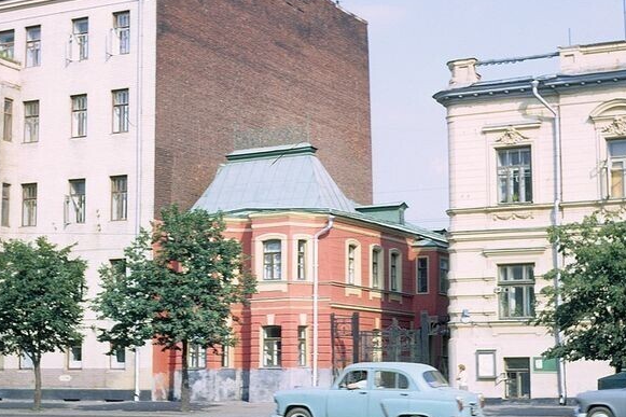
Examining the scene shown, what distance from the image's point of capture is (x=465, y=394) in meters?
22.2

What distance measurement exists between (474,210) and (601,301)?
8402 millimetres

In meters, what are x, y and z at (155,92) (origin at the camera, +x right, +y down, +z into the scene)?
(-6.53, -4.83, 48.71)

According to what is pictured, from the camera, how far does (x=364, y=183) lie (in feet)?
205

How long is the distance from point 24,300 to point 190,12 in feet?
51.8

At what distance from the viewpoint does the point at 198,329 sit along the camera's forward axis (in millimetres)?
38645

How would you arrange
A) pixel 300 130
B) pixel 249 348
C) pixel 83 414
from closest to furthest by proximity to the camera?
1. pixel 83 414
2. pixel 249 348
3. pixel 300 130

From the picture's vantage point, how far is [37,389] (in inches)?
1651

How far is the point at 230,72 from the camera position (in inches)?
2096

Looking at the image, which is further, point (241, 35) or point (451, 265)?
point (241, 35)

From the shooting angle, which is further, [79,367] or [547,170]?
[79,367]

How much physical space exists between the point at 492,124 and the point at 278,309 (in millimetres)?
11325

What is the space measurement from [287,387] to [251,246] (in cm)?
590

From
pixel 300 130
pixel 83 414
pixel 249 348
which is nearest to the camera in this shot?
pixel 83 414

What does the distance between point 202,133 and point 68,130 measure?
576 cm

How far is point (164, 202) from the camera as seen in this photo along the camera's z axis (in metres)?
48.9

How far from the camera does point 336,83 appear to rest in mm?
61094

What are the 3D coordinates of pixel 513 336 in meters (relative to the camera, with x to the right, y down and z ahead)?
(6.87, 4.40, 40.30)

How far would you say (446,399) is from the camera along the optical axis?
21794mm

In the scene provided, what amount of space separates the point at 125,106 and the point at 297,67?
11444mm

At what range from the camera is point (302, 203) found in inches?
1911

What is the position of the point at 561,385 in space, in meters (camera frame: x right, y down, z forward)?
(8.27, 5.87, 39.06)
